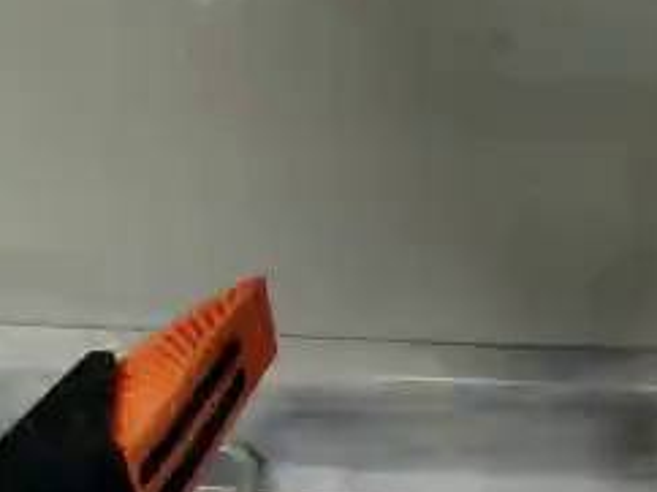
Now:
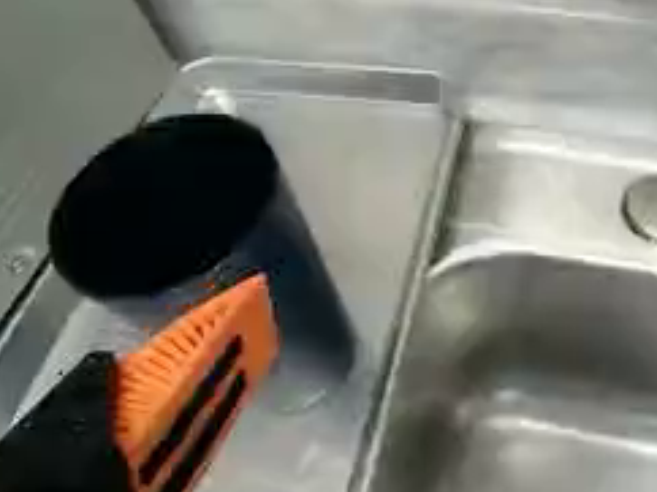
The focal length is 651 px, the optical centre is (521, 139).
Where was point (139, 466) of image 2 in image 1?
on the gripper
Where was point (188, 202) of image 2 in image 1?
out of view
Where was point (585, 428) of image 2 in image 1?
out of view
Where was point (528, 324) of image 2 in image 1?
out of view
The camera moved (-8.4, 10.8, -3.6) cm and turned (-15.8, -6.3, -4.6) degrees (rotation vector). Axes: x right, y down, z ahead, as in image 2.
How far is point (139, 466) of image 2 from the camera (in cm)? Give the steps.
Same point in image 1: it moves with the camera, so can't triangulate
Depth ≈ 12.1 cm
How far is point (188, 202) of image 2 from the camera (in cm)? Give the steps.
Same point in image 1: out of view, so can't triangulate
Depth ≈ 30.7 cm
